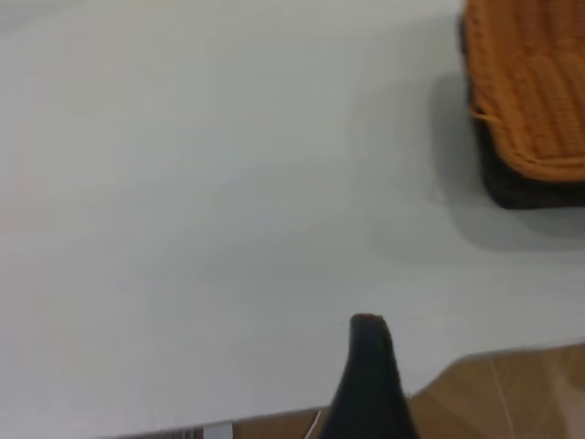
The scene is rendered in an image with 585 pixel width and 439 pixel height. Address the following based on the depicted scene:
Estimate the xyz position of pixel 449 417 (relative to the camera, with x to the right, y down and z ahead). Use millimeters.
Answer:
(334, 426, 1254)

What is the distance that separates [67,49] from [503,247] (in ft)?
1.659

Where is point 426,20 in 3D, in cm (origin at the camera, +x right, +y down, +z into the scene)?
(14.1, -22.7, 62.3)

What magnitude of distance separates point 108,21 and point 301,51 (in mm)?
226

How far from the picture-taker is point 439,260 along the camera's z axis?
1.651ft

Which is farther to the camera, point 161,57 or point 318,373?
point 161,57

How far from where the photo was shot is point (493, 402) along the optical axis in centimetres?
126.1

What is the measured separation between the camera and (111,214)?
53.8 centimetres

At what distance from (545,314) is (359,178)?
0.665 feet

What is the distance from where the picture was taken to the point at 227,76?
0.603 metres

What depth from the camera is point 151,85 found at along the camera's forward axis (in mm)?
602

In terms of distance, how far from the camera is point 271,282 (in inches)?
19.76

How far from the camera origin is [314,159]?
0.554m

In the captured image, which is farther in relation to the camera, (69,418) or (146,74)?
(146,74)

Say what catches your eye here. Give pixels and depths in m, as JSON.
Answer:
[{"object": "baskets", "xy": [535, 83], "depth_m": 0.522}]

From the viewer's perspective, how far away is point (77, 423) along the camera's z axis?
45.7 cm

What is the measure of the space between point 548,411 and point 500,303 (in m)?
0.923
